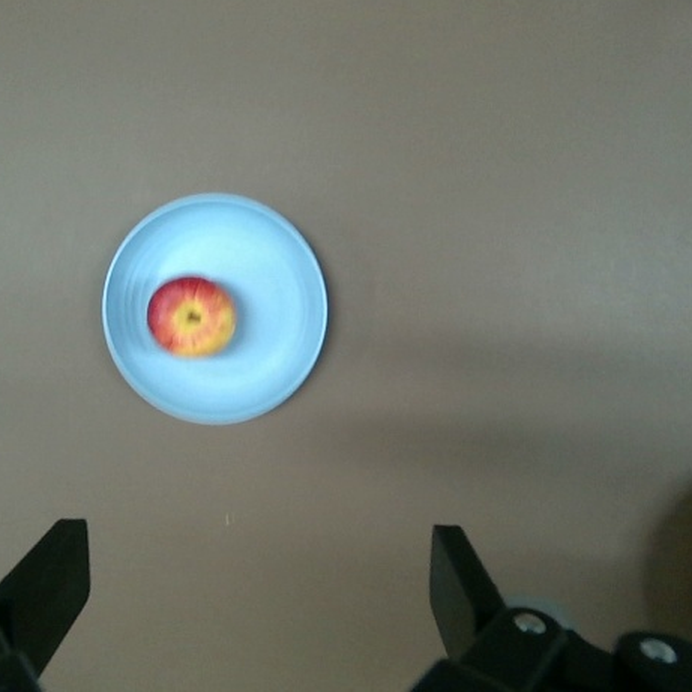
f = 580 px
Ignore everything else; how wide is the blue plate? -> 7.8 in
Width across the apple, please. -> 2.8 in
Give an estimate of the distance between the apple @ (191, 315) and the blue plate @ (230, 240). -> 3.4 in
